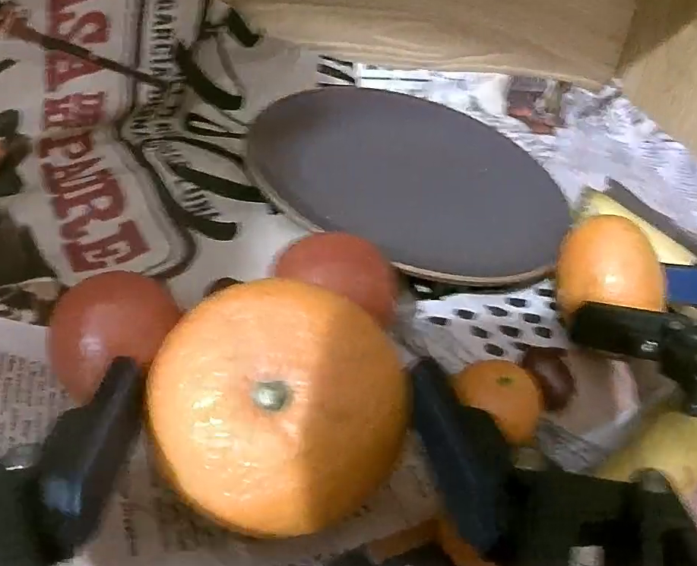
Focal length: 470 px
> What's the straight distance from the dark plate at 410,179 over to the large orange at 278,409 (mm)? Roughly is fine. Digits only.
203
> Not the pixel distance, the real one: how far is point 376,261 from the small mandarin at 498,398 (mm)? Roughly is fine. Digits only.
62
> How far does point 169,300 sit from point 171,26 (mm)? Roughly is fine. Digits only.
188
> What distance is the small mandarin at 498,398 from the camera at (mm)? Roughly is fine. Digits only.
139
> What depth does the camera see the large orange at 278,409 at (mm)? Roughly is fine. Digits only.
92
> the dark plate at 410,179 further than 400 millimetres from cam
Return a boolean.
False
